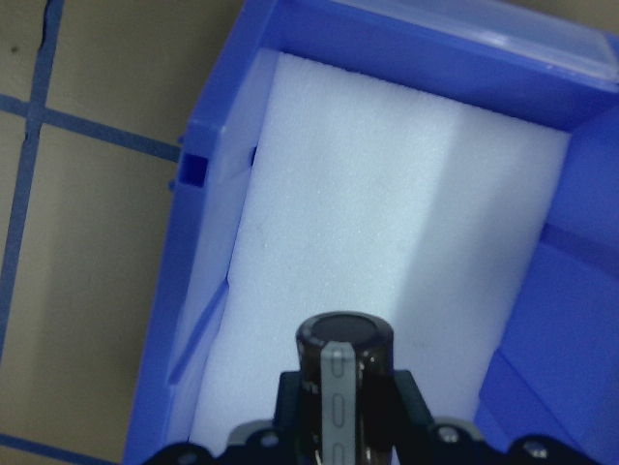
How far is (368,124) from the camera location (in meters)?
0.284

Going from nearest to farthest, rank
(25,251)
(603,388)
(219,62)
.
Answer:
(219,62) → (603,388) → (25,251)

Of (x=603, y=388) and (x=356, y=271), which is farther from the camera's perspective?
(x=356, y=271)

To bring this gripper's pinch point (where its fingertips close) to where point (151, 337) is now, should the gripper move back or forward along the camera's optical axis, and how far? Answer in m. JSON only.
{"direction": "forward", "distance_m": 0.028}

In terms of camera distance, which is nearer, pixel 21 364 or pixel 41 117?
pixel 41 117

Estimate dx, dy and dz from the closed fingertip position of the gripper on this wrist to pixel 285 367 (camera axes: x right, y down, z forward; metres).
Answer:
(-0.032, 0.038, 0.157)

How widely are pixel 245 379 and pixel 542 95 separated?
26.6 centimetres

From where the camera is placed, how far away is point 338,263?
0.992 ft

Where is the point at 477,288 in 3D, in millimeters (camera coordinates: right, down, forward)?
(111, 40, 307)

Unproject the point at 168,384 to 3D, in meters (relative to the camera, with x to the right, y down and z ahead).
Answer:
(-0.064, 0.067, 0.195)

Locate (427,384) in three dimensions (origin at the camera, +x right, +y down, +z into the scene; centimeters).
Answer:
(8.0, 11.1, 32.0)

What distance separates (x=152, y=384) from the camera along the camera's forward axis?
0.192m

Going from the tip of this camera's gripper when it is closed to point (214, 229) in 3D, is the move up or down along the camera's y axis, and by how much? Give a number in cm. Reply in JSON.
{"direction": "up", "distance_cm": 6.0}

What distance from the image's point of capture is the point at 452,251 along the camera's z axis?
0.302 m

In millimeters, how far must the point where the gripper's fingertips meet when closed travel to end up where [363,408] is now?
31

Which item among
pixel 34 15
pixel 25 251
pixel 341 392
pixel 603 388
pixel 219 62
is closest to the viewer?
pixel 341 392

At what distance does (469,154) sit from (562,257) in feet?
0.279

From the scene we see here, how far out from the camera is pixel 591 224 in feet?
0.843

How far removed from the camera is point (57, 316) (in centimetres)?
31.3

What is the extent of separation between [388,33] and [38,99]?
0.721 feet

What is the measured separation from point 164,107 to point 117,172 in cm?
5.4

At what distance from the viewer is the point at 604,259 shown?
242mm

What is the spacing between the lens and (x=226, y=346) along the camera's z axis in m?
0.314

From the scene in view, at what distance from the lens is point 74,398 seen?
0.327 meters

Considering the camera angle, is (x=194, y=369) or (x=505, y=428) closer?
(x=194, y=369)

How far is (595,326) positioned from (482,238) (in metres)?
0.086

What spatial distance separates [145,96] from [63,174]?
0.076m
